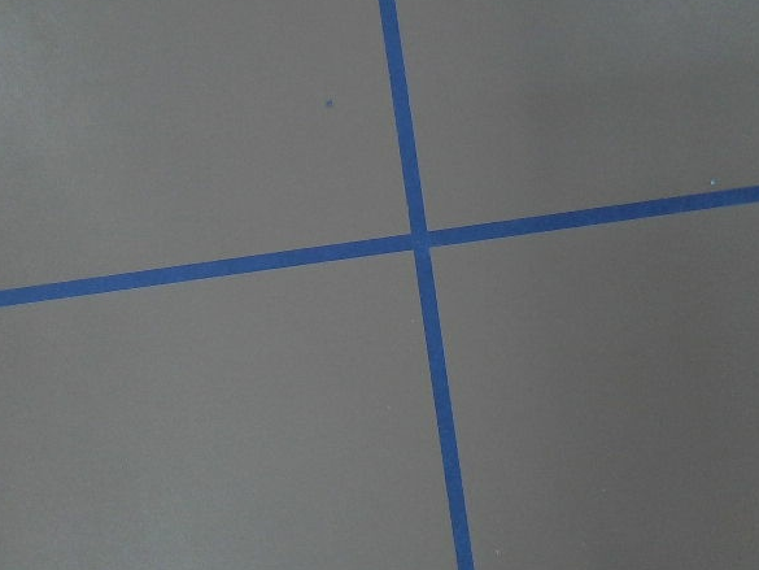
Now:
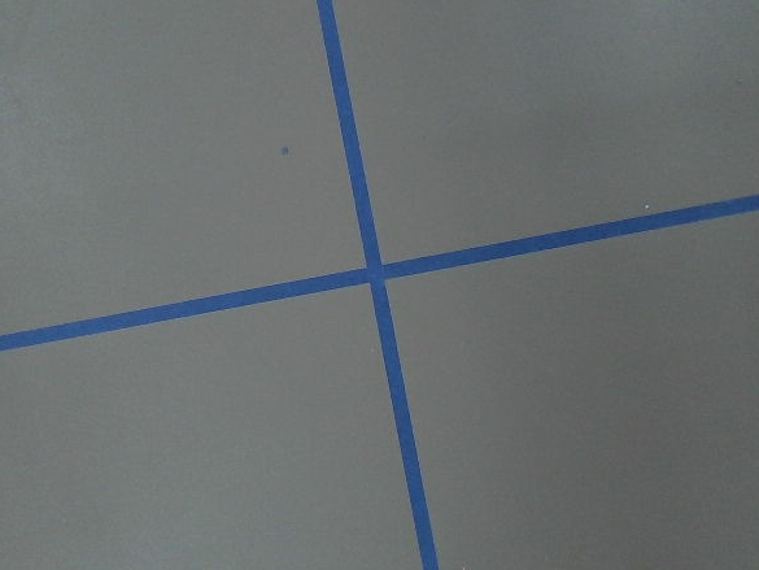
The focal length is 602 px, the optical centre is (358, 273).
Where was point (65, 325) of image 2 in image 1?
[88, 280]
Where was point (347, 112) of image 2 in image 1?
[398, 65]
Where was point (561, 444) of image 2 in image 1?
[605, 428]
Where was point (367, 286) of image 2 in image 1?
[411, 253]
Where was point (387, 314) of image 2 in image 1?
[430, 284]
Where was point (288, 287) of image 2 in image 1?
[327, 251]
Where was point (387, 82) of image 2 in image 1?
[442, 34]
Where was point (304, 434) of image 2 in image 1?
[336, 405]
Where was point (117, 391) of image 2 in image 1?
[141, 352]
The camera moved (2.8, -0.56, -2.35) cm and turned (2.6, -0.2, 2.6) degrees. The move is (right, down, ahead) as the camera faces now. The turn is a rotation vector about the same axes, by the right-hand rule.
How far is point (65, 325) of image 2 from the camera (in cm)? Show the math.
Same point in image 1: (88, 280)
Lens distortion: small
With the camera's turn undone = (88, 280) rotated by (-2.6, 0.2, -2.6) degrees = (91, 320)
Disparity in x = 91 - 65 = 26 px
Pixels from centre = 91 - 358 = -267 px
Depth = (focal length · move right - pixels from centre · move ahead) / disparity = (602 · 2.8 - (-267) · (-2.35)) / 26 = (1685.6 - 627.45) / 26 = 1058.15 / 26 = 40.7 cm
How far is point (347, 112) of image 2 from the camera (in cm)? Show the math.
Same point in image 1: (398, 65)
Lens distortion: small
With the camera's turn undone = (398, 65) rotated by (-2.6, 0.2, -2.6) degrees = (391, 93)
Disparity in x = 391 - 347 = 44 px
Pixels from centre = 391 - 358 = 33 px
Depth = (focal length · move right - pixels from centre · move ahead) / disparity = (602 · 2.8 - 33 · (-2.35)) / 44 = (1685.6 - (-77.55)) / 44 = 1763.15 / 44 = 40.1 cm
